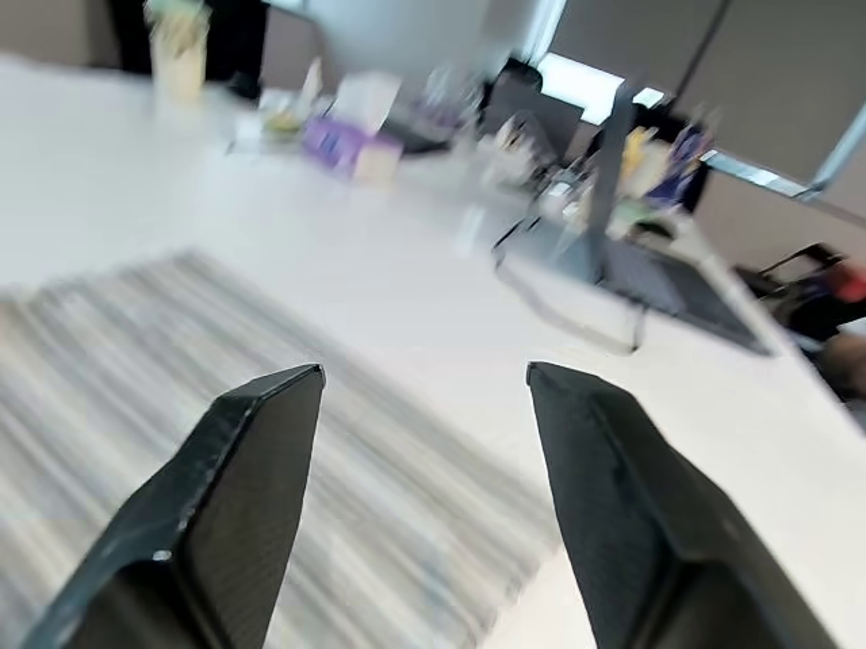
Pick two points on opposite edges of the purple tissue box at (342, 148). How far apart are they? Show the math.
Physical size ≈ 14.2 cm
Edges: (304, 136), (395, 165)
Size in pixels = √((395 − 304)² + (165 − 136)²) = 96 px
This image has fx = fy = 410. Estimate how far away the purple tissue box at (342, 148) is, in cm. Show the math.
Distance = focal length × physical size / size in pixels = 410 × 14.2 / 96 = 60.6 cm
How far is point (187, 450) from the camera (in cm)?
6.2
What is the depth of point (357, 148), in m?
0.584
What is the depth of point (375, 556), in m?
0.181
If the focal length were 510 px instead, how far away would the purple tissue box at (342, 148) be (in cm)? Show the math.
Distance = focal length × physical size / size in pixels = 510 × 14.2 / 96 = 75.4 cm
